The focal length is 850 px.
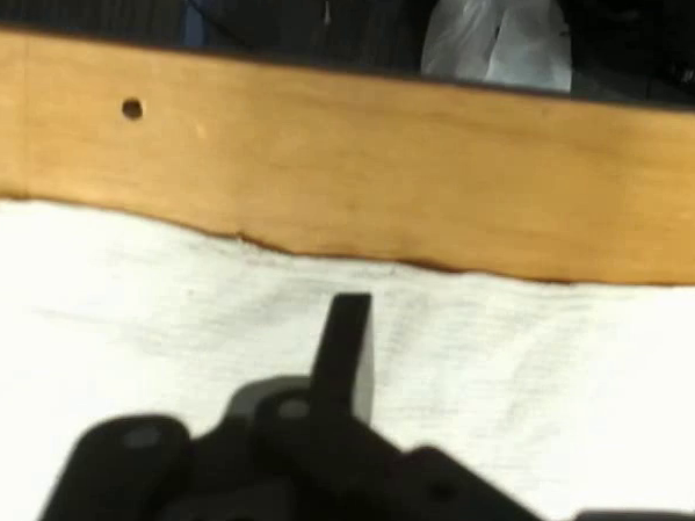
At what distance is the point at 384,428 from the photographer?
0.42 metres

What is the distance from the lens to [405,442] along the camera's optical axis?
1.410 feet

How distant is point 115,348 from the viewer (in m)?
0.40

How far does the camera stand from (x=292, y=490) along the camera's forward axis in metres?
0.11

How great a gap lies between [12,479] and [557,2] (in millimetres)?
866

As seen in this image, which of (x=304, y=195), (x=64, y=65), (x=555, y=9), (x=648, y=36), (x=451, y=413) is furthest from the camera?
(x=555, y=9)

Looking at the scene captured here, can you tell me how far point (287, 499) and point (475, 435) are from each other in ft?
1.08

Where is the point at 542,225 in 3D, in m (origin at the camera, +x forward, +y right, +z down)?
(0.392, 0.092, -0.016)

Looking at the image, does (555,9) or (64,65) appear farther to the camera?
(555,9)

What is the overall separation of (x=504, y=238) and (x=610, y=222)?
5.2cm

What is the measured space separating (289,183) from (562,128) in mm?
124

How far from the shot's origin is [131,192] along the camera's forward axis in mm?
374

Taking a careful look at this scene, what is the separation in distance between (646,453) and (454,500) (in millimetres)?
392

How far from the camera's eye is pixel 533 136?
37.4 centimetres

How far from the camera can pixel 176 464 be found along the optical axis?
0.11 metres

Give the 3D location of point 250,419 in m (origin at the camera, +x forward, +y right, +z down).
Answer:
(0.118, -0.013, 0.021)

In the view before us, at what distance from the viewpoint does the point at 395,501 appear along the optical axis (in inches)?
3.59

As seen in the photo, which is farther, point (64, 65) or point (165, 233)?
point (165, 233)

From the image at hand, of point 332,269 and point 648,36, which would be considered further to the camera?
point 648,36

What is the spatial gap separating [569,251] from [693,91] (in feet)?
1.85

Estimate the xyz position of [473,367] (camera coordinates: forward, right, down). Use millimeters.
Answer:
(416, 62, 52)

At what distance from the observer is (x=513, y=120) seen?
37.1 centimetres

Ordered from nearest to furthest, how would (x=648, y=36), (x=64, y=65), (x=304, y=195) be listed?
(x=64, y=65) < (x=304, y=195) < (x=648, y=36)
